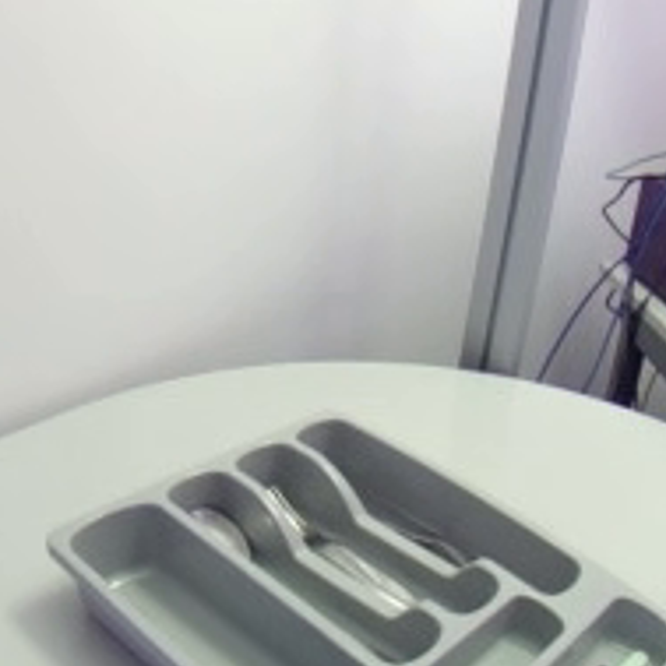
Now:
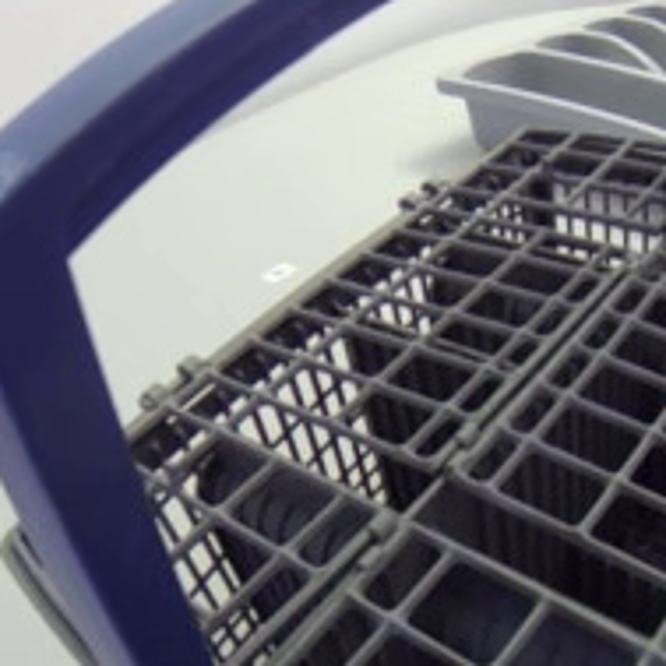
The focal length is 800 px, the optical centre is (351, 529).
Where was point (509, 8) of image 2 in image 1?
[238, 350]
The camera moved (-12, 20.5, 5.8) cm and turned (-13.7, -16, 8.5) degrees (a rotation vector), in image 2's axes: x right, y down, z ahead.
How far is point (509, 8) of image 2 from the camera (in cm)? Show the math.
Match in image 1: (238, 350)
Lens distortion: too large to triangulate
Depth by eye ≈ 81.3 cm
